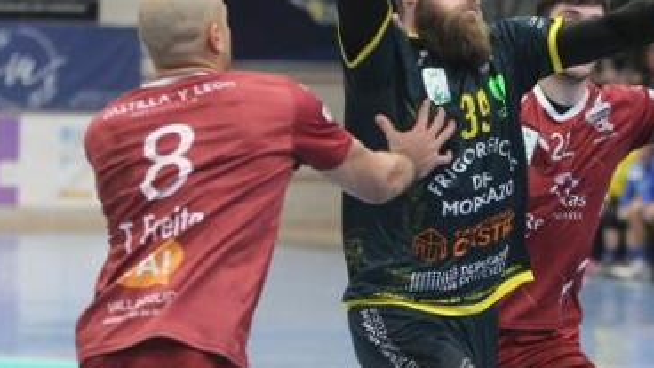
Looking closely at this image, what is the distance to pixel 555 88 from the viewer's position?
52.3 ft

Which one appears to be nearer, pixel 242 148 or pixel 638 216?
pixel 242 148

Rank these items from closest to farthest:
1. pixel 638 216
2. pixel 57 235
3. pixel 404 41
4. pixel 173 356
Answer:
1. pixel 173 356
2. pixel 404 41
3. pixel 638 216
4. pixel 57 235

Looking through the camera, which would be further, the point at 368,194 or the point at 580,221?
the point at 580,221

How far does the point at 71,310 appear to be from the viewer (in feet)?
137

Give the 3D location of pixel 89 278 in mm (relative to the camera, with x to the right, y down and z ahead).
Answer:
(-2258, 897, 49670)

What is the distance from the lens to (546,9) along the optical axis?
15599 millimetres

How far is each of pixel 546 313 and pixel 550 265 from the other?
31 centimetres

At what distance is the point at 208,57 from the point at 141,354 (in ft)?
2.86

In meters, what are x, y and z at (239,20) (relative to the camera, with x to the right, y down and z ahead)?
(-1.20, -2.24, 71.43)

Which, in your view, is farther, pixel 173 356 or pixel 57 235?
pixel 57 235

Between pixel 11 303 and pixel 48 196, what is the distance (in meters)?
25.5

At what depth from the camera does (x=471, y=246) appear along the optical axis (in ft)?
46.6

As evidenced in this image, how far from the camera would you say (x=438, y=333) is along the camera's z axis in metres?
14.0

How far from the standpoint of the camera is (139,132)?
39.7ft

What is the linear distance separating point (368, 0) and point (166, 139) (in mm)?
1525

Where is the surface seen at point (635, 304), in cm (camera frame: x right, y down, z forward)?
(273, 107, 4619)

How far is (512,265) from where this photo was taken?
48.0 ft

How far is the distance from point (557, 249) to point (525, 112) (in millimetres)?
584

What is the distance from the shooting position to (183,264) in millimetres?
11932

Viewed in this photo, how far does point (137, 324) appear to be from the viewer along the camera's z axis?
11.8 metres

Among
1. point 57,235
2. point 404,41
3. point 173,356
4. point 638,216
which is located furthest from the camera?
point 57,235

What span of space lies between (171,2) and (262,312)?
30245mm
